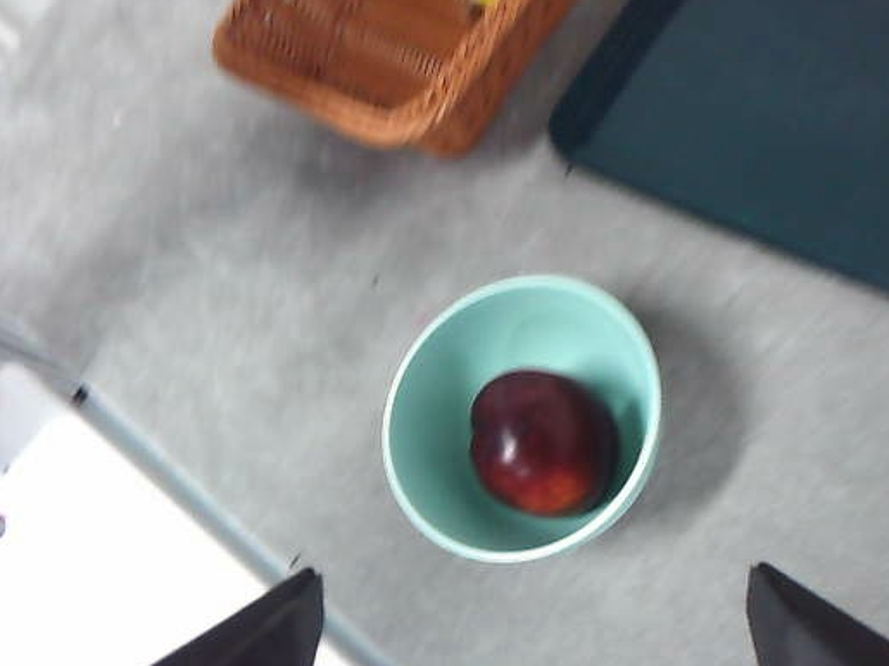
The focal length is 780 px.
**Question:** Question for the scene: gripper goes 9.3 centimeters ahead in its facing direction — is the teal bowl at pixel x=534, y=321 still beyond it?
**Answer:** yes

